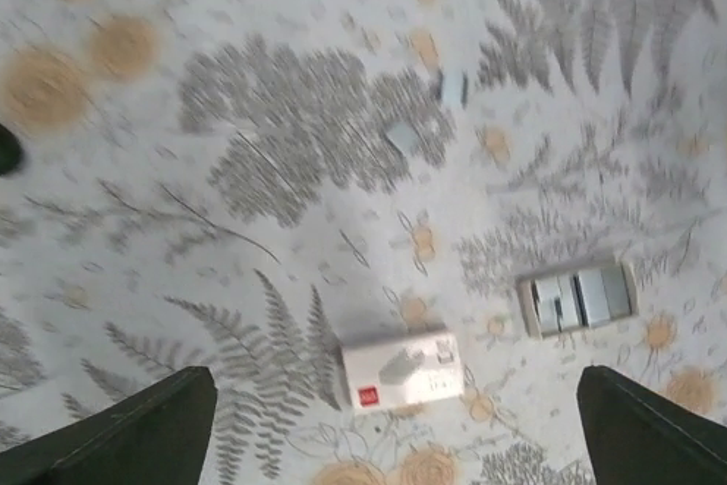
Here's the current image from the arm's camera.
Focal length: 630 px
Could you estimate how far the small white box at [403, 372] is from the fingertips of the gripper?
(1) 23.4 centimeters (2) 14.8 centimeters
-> 2
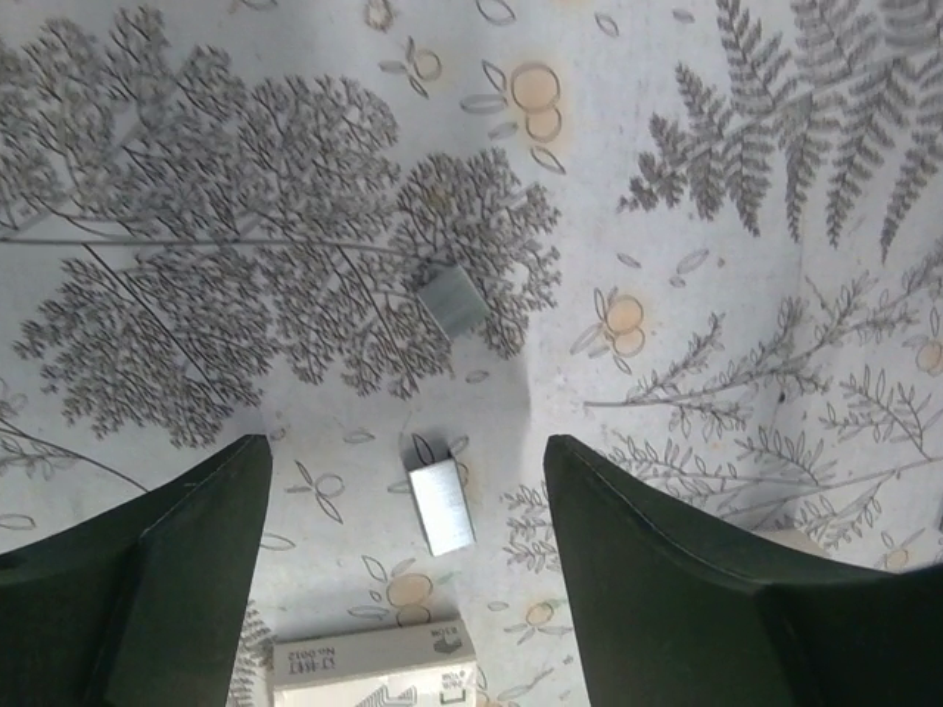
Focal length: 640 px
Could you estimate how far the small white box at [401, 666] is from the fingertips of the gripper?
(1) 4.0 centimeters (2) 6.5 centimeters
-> 2
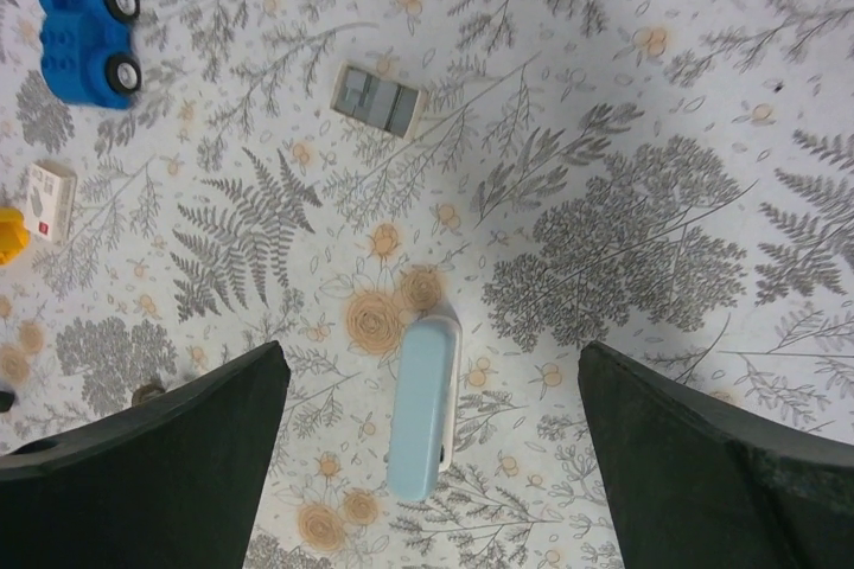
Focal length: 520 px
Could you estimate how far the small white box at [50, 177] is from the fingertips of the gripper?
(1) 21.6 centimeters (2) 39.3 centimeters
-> 2
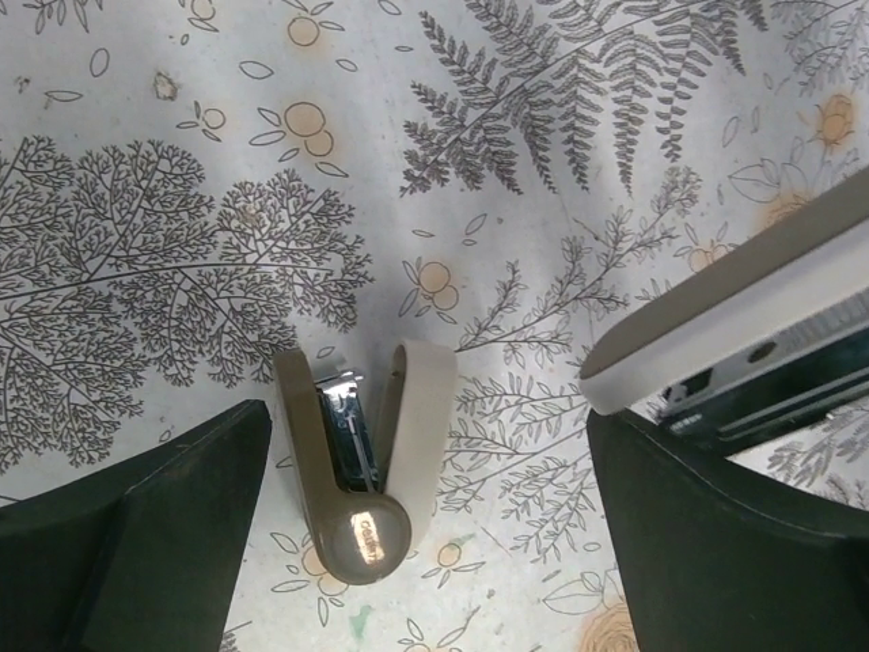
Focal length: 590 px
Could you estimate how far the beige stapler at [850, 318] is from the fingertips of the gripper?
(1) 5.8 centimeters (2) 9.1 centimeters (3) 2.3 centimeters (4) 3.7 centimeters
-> 2
